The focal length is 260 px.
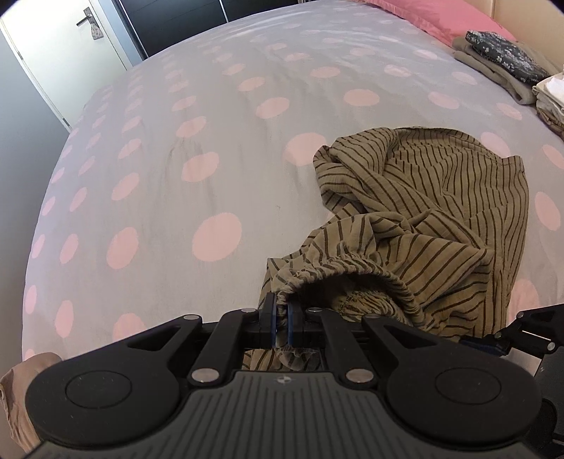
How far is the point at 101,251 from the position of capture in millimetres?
355

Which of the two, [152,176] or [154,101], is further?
[154,101]

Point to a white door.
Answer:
(63, 53)

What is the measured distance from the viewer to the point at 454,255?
18.0cm

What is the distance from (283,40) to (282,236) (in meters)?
0.728

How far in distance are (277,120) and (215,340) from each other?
0.417 metres

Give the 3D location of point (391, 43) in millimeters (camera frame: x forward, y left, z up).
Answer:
(562, -307, 553)

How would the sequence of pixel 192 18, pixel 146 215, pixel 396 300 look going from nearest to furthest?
pixel 396 300
pixel 146 215
pixel 192 18

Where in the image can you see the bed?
(211,141)

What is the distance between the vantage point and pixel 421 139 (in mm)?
339

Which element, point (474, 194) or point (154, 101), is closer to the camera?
point (474, 194)

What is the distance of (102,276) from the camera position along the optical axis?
32.8cm

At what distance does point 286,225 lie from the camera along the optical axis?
31.0 centimetres

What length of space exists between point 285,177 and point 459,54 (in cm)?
65.7

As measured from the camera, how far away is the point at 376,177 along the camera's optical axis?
0.884 ft

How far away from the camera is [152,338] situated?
0.250 ft

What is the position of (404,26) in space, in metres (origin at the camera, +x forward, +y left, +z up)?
(0.659, -0.439, 0.768)

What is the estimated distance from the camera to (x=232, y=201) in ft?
1.133

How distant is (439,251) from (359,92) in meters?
0.375

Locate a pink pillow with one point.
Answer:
(440, 17)
